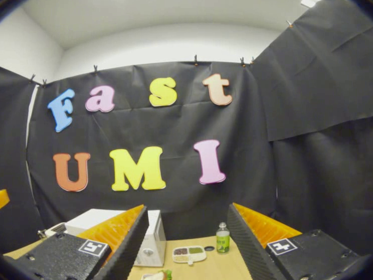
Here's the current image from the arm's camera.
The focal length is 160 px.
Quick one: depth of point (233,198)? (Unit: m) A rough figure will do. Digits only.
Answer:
0.91
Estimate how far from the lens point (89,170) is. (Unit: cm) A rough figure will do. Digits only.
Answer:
89
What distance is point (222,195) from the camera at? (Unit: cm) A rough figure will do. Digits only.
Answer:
91
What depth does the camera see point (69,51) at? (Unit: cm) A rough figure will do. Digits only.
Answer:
107
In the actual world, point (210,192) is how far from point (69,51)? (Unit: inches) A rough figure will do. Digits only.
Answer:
77
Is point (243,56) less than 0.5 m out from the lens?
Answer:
nope
